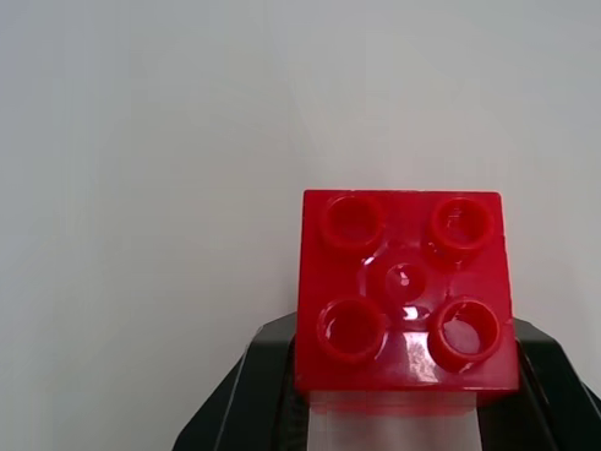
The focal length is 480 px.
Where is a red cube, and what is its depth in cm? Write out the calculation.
Pixel: (403, 294)
Endpoints: (298, 290), (509, 293)
Apparent size = √((509 − 298)² + (293 − 290)²) = 211 px
Actual size ≈ 3.2 cm
Depth = focal length × actual size / apparent size = 480 × 3.2 / 211 = 7.3 cm
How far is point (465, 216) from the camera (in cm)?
7.6
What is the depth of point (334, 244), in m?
0.07
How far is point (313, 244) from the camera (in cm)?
7.4
